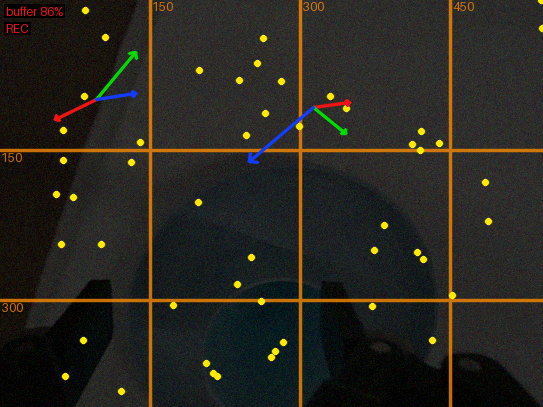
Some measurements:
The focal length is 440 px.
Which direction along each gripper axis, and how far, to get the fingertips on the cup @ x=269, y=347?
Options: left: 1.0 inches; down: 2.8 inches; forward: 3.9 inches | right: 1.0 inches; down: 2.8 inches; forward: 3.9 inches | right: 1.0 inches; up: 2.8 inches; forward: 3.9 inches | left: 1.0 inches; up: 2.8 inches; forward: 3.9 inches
right: 1.0 inches; down: 2.8 inches; forward: 3.9 inches

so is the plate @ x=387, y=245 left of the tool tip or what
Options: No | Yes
No

